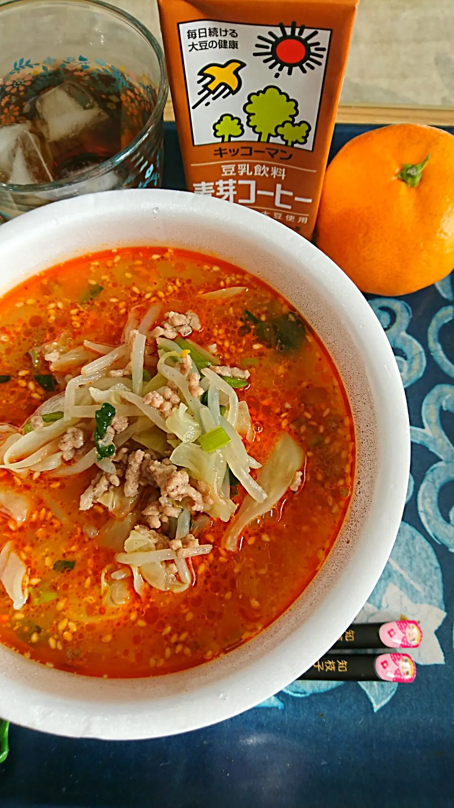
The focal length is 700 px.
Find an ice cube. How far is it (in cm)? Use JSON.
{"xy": [67, 111], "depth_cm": 31.8}
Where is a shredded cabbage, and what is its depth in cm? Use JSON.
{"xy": [271, 484], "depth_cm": 27.1}
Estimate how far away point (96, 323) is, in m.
0.295
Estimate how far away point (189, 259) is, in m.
0.300
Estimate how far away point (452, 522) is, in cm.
30.8
